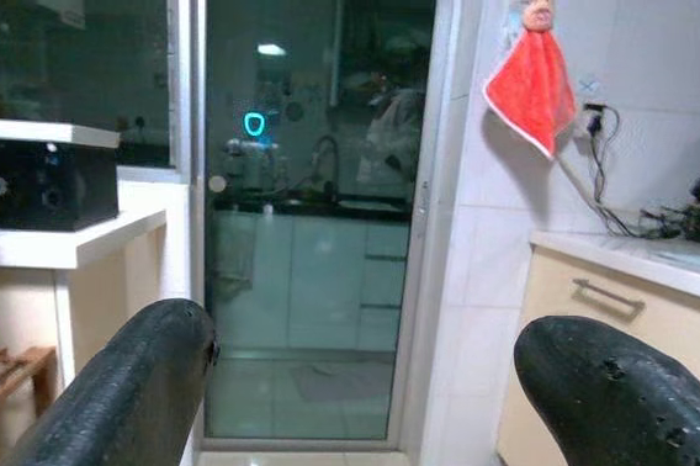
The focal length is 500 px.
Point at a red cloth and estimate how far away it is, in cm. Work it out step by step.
Position in the image: (530, 93)
Opposite edges: (505, 62), (574, 113)
Size in pixels = sqrt((574 - 505)^2 + (113 - 62)^2) = 86 px
Physical size ≈ 16.3 cm
Distance = focal length * physical size / size in pixels = 500 * 16.3 / 86 = 94.8 cm
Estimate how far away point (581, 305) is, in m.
0.96
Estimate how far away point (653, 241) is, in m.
0.97
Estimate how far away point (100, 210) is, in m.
0.82
